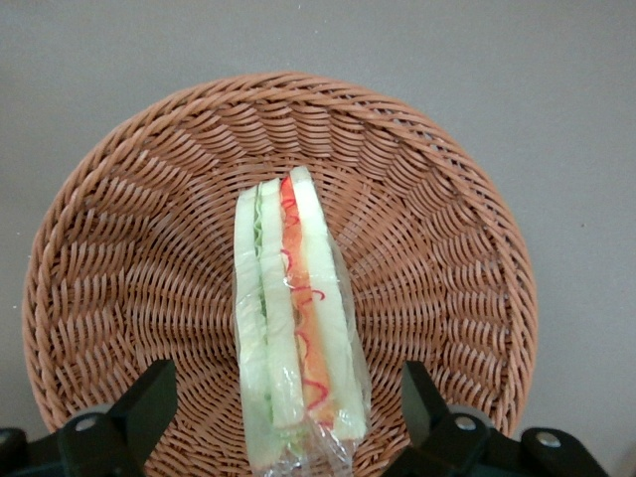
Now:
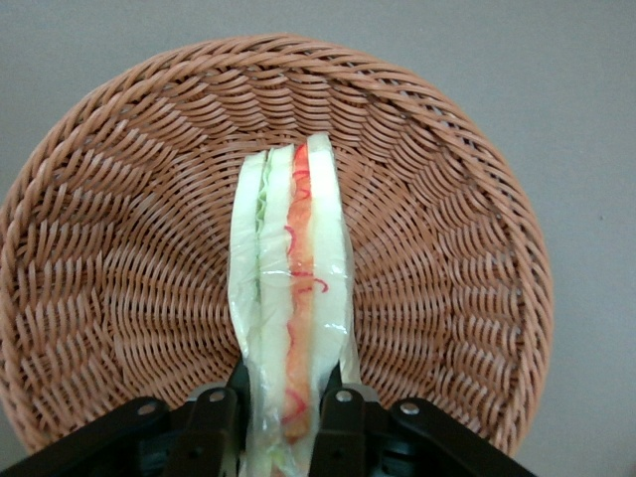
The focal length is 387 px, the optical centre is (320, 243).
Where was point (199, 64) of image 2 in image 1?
[213, 100]
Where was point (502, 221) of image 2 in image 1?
[488, 232]
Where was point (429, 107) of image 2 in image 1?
[420, 133]
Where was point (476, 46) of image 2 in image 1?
[462, 71]
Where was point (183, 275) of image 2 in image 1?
[199, 288]
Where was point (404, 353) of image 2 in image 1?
[404, 354]
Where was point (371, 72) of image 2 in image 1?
[367, 103]
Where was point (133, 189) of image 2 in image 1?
[152, 210]
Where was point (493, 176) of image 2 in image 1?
[479, 193]
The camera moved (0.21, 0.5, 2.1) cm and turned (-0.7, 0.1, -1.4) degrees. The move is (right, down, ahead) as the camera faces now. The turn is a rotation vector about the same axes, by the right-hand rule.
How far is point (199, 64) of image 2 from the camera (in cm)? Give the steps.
Same point in image 1: (213, 100)
Lens distortion: small
Corrected for the turn = (213, 100) rotated by (0.7, -0.1, 1.4) degrees = (215, 92)
Shift in y = 92 - 64 = 28 px
Pixels from centre = 92 - 243 = -151 px
Depth = (focal length × move down - pixels from centre × move ahead) / shift = (387 × 0.5 - (-151) × 2.1) / 28 = (193.5 - (-317.1)) / 28 = 510.6 / 28 = 18.2 cm
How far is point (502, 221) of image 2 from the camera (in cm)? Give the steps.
Same point in image 1: (488, 232)
Lens distortion: small
Corrected for the turn = (488, 232) rotated by (0.7, -0.1, 1.4) degrees = (488, 231)
Shift in x = 488 - 502 = -14 px
Pixels from centre = 488 - 320 = 168 px
Depth = (focal length × move right - pixels from centre × move ahead) / shift = (387 × 0.21 - 168 × 2.1) / (-14) = (81.27 - 352.8) / (-14) = -271.53 / (-14) = 19.4 cm
